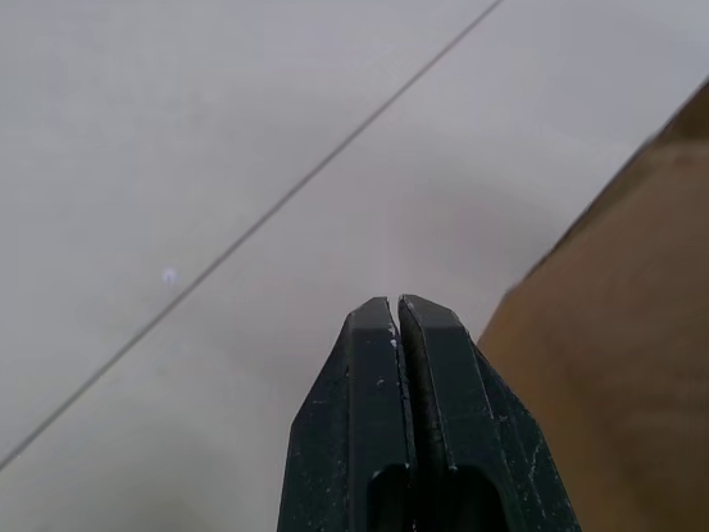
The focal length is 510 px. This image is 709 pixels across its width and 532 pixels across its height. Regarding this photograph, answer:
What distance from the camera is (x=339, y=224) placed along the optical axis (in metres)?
0.194

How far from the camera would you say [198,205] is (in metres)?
0.189

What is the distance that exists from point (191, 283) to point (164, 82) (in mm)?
116

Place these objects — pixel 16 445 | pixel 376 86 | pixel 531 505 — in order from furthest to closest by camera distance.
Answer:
pixel 376 86, pixel 16 445, pixel 531 505

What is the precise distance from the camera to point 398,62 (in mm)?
274

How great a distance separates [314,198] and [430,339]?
136mm

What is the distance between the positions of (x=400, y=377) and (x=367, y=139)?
0.175 metres

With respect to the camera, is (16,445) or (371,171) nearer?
(16,445)

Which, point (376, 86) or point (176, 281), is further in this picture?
point (376, 86)

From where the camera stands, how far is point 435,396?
64 mm

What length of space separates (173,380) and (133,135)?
0.371 feet

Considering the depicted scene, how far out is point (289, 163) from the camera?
0.211m

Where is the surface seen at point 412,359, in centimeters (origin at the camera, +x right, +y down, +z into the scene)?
(0.8, 1.4, 7.4)

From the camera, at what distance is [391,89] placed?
0.842 ft

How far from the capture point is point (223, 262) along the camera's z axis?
17.5cm

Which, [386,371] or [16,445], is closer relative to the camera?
[386,371]

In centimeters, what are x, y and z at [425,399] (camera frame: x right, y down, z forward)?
(0.9, 1.7, 6.6)

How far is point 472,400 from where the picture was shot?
0.063 meters

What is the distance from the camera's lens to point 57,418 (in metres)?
0.133

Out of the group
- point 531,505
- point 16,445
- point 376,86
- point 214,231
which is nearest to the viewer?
point 531,505

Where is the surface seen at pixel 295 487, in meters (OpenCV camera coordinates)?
(-0.007, 0.025, 0.057)

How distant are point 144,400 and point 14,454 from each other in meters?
0.033

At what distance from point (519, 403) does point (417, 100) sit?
0.213 meters
